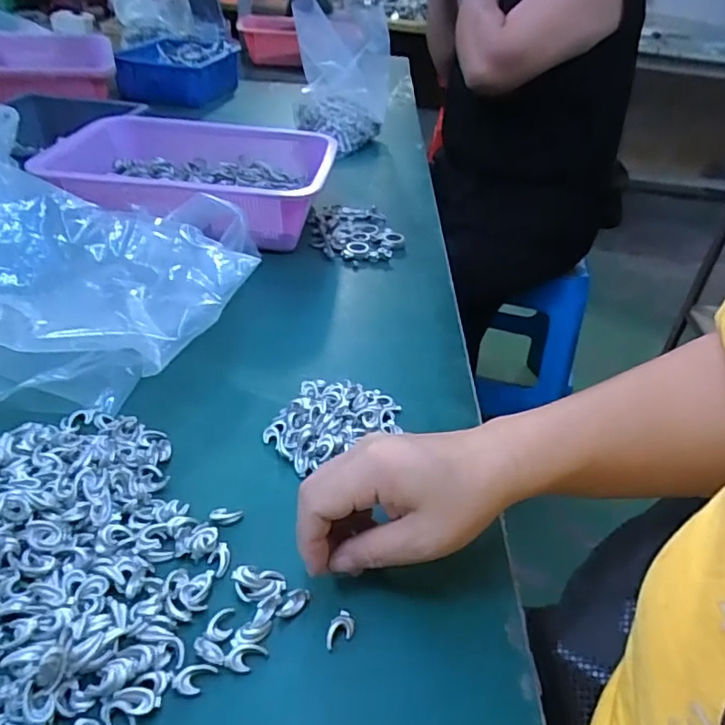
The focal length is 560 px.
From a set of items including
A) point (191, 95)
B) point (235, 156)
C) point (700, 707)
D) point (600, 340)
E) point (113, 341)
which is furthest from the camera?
point (600, 340)

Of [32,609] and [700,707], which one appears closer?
[700,707]

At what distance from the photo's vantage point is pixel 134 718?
0.260 meters

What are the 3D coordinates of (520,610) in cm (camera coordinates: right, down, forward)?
(8.9, 13.9, 30.8)

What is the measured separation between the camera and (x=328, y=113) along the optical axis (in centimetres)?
93.2

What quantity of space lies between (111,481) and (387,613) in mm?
188

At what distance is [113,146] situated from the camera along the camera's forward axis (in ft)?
2.422

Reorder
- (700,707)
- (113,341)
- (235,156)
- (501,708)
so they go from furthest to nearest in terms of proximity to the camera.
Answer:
(235,156)
(113,341)
(501,708)
(700,707)

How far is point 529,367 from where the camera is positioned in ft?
5.464

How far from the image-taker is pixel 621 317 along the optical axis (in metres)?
1.977

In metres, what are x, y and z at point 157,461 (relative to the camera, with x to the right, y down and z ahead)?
(-0.136, 0.067, 0.383)

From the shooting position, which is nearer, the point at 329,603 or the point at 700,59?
the point at 329,603

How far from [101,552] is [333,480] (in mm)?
144

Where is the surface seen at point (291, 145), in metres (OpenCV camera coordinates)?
(-0.091, -0.283, 0.746)

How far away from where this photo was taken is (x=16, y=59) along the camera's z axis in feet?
3.804

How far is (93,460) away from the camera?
1.199 feet

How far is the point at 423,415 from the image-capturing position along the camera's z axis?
17.39 inches

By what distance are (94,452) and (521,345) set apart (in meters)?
1.434

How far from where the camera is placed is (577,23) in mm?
835

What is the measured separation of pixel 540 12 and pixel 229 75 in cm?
65.1

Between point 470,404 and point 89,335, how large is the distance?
29.2 cm

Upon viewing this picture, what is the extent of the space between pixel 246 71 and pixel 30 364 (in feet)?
3.340

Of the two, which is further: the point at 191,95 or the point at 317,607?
the point at 191,95
